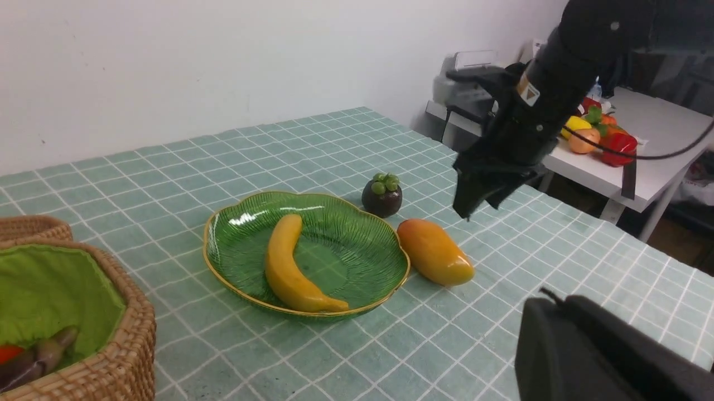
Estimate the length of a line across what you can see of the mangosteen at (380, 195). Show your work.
True size ≈ 6.5 cm
Endpoints: (361, 195), (401, 195)
Size in the image = 401 - 361 = 40 px
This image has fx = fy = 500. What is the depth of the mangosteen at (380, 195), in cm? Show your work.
Depth = focal length * true size / size in the image = 500 * 6.5 / 40 = 81.2 cm
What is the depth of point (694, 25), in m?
0.351
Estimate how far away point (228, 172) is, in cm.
86.2
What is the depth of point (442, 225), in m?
0.860
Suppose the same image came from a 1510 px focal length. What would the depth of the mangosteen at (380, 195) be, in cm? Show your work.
Depth = focal length * true size / size in the image = 1510 * 6.5 / 40 = 245.4 cm
